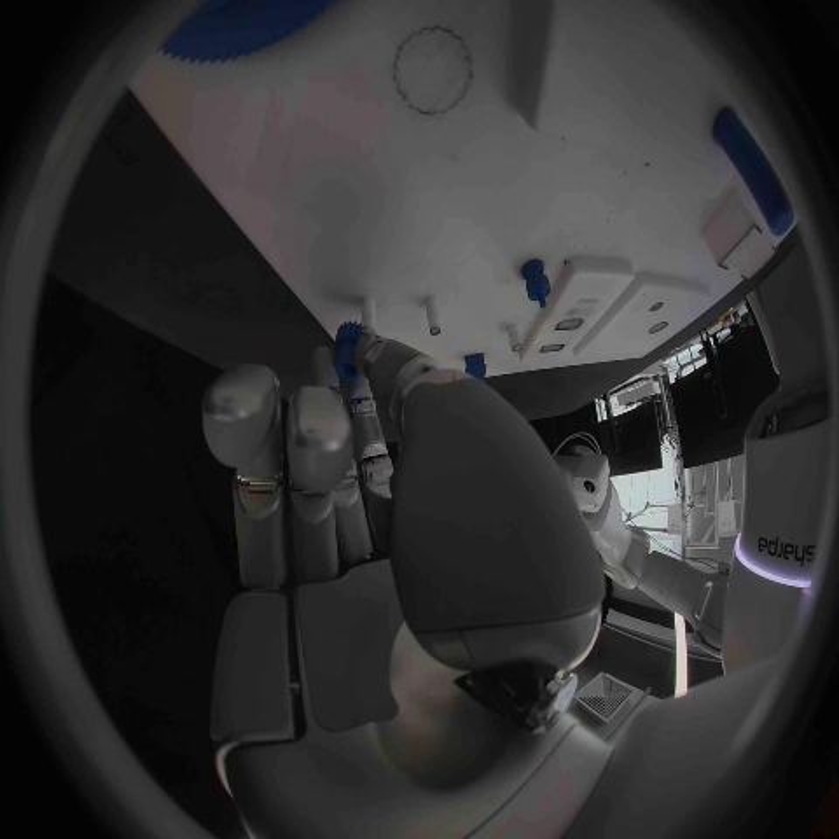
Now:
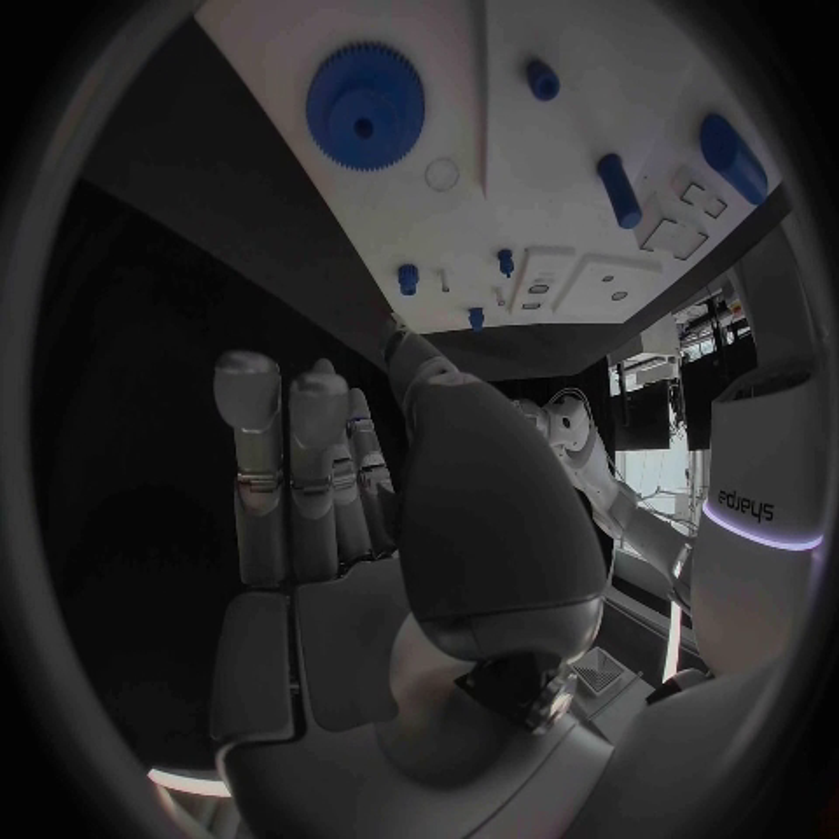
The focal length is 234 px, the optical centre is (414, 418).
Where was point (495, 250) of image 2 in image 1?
[519, 262]
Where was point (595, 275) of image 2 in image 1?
[644, 302]
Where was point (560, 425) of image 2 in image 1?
[580, 488]
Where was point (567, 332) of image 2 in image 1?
[579, 374]
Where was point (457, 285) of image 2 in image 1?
[450, 324]
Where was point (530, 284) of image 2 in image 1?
[561, 317]
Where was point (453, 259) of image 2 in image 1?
[448, 278]
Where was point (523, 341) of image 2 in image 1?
[526, 388]
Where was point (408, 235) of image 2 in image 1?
[364, 228]
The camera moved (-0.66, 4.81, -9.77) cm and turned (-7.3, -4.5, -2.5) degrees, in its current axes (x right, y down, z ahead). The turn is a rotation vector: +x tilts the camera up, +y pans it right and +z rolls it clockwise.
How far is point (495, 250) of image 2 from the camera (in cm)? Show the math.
Match in image 1: (519, 262)
Lens distortion: too large to triangulate
Depth by eye ≈ 19.6 cm
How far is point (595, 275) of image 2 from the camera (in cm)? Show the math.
Match in image 1: (644, 302)
Lens distortion: too large to triangulate
Depth by eye ≈ 19.8 cm
